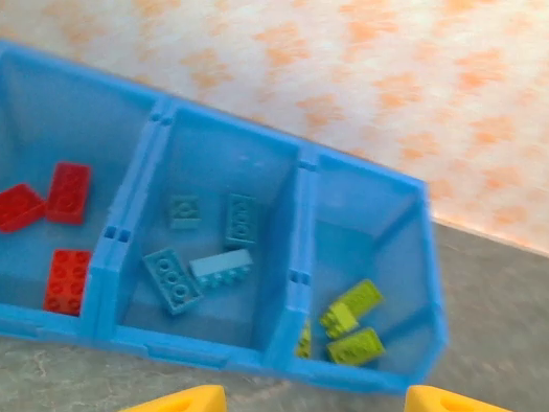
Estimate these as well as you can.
The sideways direction that takes the gripper toward the red studded plastic brick at (67, 198) is left.
Since the red studded plastic brick at (67, 198) won't move, the light blue brick at (229, 267) must go to the left in the image to meet it.
In image terms, the vertical direction the light blue brick at (229, 267) must move to reach the red studded plastic brick at (67, 198) is up.
